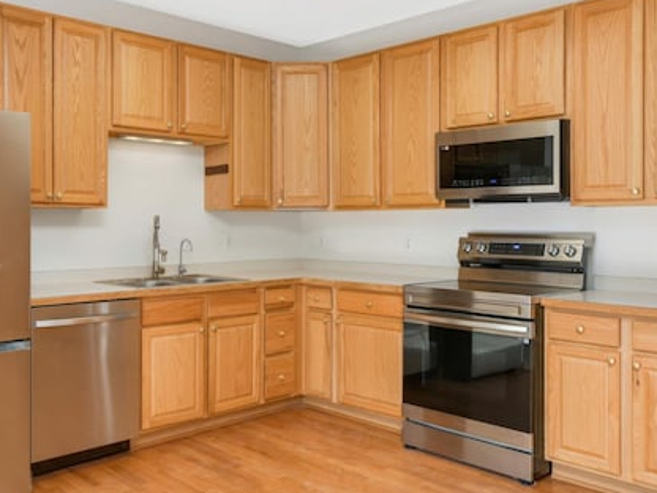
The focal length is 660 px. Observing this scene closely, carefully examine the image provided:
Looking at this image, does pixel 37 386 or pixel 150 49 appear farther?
pixel 150 49

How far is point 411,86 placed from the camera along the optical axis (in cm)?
418

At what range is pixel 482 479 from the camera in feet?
11.1

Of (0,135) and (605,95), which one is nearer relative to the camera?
(0,135)

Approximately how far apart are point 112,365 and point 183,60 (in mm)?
1928

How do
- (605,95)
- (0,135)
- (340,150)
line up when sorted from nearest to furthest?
(0,135) < (605,95) < (340,150)

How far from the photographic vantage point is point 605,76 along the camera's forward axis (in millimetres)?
3406

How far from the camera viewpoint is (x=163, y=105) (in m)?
3.95

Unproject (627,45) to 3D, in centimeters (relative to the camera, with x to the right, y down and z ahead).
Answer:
(145, -98, 333)

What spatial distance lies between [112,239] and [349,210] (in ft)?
5.39

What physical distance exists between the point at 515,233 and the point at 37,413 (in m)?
2.80

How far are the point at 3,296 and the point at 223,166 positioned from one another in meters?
1.97

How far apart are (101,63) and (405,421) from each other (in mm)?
2654

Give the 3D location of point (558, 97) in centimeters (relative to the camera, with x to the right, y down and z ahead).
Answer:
(120, -79, 357)

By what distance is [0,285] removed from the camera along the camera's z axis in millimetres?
2766

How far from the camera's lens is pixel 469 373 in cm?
354

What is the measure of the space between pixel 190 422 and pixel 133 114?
184 cm

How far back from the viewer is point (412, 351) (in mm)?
3798

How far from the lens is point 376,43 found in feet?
15.5

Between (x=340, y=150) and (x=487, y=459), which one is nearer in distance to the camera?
(x=487, y=459)

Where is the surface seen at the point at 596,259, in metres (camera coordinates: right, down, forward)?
(1.45, 0.07, 3.75)

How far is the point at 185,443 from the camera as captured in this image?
3.75 meters

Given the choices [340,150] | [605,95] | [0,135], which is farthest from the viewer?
[340,150]
